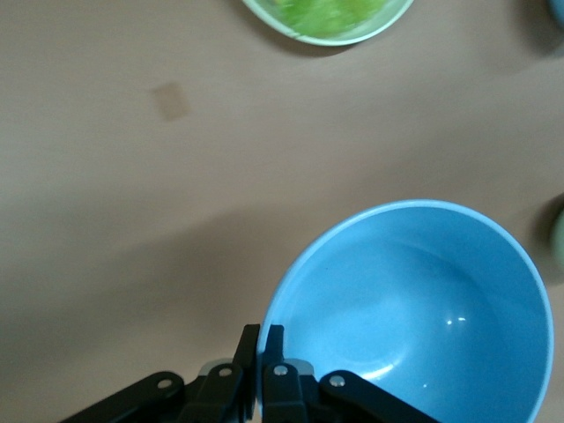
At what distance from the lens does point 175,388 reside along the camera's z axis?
108 mm

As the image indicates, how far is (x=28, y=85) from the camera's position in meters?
0.27

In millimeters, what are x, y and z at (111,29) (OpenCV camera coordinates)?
(-142, -153, 278)

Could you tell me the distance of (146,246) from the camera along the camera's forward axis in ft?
1.06

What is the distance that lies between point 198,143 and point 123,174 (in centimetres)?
7.2

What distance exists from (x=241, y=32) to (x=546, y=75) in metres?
0.36

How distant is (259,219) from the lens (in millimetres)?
344

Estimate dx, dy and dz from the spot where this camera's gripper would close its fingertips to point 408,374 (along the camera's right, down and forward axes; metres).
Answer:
(0.074, 0.019, 0.010)

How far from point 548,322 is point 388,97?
0.27 meters

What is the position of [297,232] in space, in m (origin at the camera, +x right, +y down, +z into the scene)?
(0.013, 0.018, 0.358)

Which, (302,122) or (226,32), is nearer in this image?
(226,32)

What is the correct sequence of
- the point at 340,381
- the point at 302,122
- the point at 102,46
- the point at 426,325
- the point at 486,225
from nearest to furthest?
the point at 340,381, the point at 486,225, the point at 426,325, the point at 102,46, the point at 302,122

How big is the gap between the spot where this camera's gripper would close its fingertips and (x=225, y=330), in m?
0.21

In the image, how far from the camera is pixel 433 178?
385 millimetres

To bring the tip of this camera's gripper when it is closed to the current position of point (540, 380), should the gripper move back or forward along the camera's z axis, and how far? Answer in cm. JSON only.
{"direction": "back", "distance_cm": 2.3}

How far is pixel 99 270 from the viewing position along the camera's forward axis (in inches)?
12.41

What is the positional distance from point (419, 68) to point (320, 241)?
0.30m

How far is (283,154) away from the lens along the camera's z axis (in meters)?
0.34

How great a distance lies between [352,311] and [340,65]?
0.25 meters

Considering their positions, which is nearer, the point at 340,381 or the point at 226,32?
the point at 340,381

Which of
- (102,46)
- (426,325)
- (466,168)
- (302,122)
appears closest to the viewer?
(426,325)

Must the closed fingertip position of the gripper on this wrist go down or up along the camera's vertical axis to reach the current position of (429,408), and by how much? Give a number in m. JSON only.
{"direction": "down", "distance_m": 0.033}

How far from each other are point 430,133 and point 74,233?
14.55 inches

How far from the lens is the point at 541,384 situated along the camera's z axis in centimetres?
14.0

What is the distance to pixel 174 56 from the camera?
0.29 meters

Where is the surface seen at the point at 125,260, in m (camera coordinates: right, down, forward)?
(-0.150, 0.042, 0.319)

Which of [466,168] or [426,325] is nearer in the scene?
[426,325]
